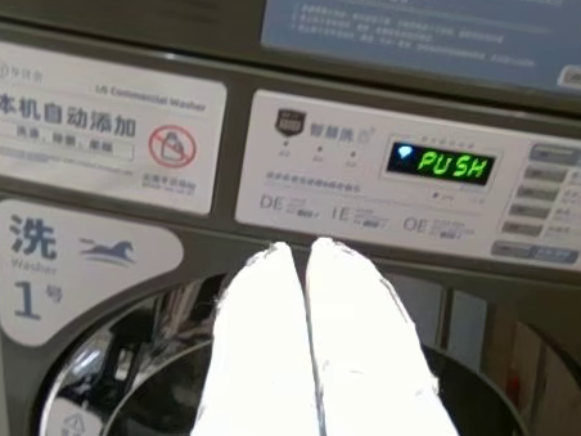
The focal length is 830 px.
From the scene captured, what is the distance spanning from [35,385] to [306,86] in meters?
0.378

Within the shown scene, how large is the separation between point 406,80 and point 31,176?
27.1cm

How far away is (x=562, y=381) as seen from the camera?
718mm

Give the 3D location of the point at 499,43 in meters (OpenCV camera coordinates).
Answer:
(0.125, -0.104, 0.529)

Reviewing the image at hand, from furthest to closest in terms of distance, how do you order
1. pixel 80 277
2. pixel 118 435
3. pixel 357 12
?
pixel 118 435 → pixel 80 277 → pixel 357 12

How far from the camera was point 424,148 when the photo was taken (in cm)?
57.3

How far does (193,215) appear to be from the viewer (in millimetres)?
610

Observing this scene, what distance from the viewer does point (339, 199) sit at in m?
0.598

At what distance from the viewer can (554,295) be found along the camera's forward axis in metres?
0.651

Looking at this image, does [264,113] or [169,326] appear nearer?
[264,113]

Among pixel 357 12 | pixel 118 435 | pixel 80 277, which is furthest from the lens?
pixel 118 435

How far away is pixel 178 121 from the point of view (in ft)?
1.864

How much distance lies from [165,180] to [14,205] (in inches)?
4.69

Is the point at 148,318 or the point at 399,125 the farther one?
the point at 148,318

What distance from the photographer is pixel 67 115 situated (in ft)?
1.875

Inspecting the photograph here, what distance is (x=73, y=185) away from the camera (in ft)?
1.976

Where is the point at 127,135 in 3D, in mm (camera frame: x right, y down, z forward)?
(-111, -55, 575)

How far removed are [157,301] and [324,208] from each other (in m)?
0.160

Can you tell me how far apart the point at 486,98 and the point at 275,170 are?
0.144 m

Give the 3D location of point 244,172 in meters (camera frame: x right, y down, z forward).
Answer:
(-0.032, -0.030, 0.588)

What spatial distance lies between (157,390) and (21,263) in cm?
16.8

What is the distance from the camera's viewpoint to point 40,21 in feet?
1.758

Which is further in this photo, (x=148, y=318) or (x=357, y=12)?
(x=148, y=318)
